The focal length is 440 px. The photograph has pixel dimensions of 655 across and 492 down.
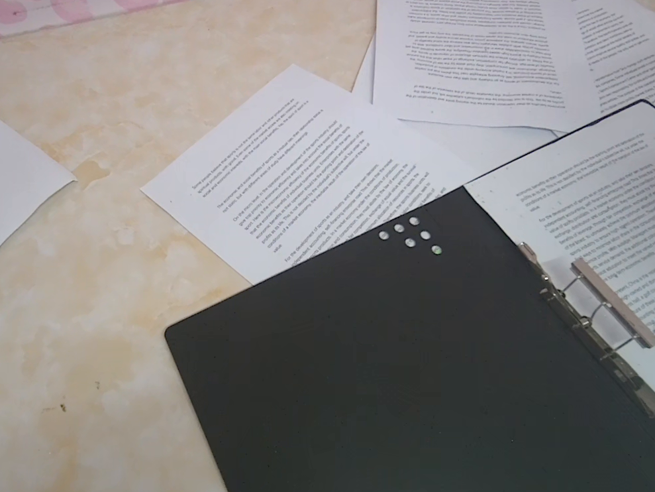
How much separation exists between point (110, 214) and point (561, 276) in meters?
0.364

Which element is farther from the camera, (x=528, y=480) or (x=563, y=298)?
(x=563, y=298)

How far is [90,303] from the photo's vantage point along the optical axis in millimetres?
315

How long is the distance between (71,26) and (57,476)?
458mm

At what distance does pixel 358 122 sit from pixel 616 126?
23.2 centimetres

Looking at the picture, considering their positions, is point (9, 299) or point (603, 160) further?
point (603, 160)

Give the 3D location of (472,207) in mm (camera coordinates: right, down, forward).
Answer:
(116, -28, 399)

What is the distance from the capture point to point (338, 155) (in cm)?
41.8

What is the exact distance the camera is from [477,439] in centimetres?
29.5

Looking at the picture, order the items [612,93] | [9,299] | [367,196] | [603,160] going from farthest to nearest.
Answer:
[612,93] → [603,160] → [367,196] → [9,299]

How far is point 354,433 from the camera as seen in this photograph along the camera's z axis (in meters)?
0.287

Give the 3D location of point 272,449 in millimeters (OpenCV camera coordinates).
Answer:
(-36, 123, 275)

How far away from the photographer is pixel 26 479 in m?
0.246

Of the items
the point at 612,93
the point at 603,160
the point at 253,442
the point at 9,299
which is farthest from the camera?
the point at 612,93

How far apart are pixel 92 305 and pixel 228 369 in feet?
0.388

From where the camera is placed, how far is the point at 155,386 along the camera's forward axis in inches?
11.32

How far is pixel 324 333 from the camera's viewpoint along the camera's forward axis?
1.055 ft

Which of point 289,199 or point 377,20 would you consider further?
point 377,20

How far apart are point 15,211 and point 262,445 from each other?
0.281 metres

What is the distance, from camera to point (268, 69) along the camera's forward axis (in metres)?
0.475

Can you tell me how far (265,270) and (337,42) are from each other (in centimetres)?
27.8

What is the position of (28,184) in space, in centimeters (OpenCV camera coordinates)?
(-26.8, -5.2, 36.8)

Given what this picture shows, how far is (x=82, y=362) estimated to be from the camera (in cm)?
29.0
